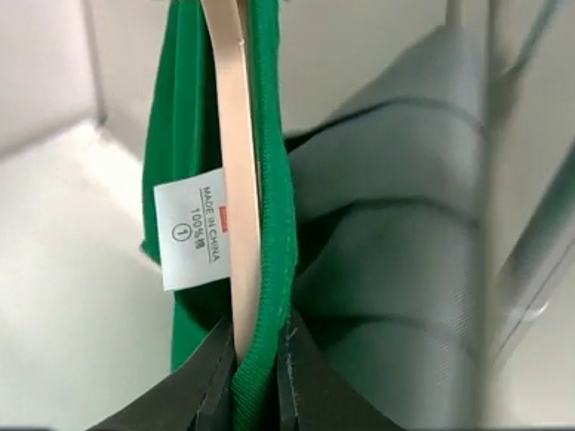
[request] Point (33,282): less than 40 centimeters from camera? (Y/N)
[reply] N
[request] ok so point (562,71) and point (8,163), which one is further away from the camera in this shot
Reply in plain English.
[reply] The farther one is point (8,163).
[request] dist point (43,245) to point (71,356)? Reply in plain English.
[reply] About 16.8 centimeters apart.
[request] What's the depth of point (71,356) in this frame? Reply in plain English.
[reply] Maybe 64.8 centimeters.
